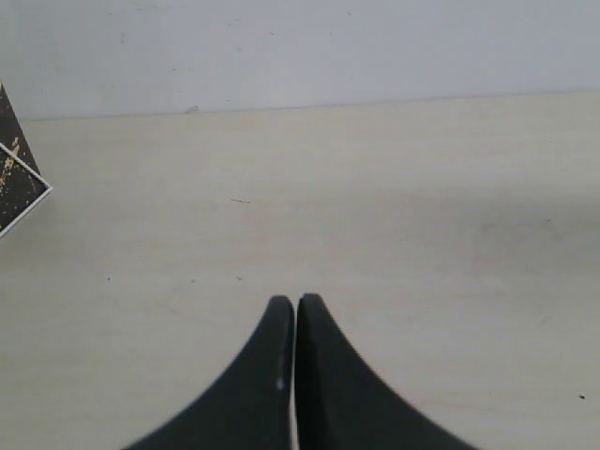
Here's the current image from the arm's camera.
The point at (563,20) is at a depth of 19.7 inches.
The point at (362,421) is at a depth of 2.6 inches.
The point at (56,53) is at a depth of 20.8 inches.
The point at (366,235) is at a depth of 14.8 inches.
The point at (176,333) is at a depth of 12.2 inches.
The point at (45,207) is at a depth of 17.0 inches.
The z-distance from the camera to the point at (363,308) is 12.4 inches.
